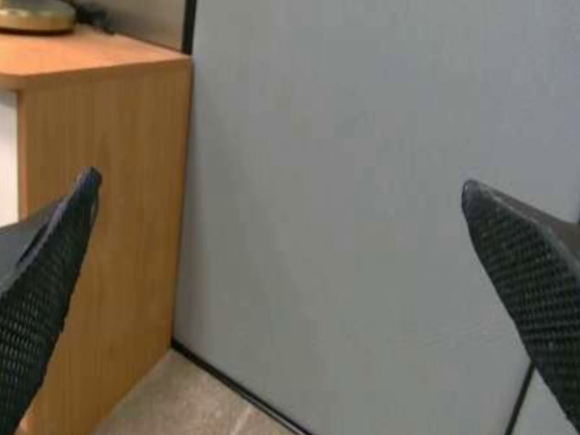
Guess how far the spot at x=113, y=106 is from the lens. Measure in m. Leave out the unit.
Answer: 0.51
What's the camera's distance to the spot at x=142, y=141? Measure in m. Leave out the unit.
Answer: 0.58
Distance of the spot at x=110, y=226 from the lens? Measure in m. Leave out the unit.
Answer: 0.56
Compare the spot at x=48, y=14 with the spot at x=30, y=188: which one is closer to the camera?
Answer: spot at x=30, y=188
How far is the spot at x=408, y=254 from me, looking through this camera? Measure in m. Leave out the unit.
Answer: 0.57
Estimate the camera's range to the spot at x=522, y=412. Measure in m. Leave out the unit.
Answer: 0.55
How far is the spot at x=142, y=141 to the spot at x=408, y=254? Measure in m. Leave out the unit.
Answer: 0.38
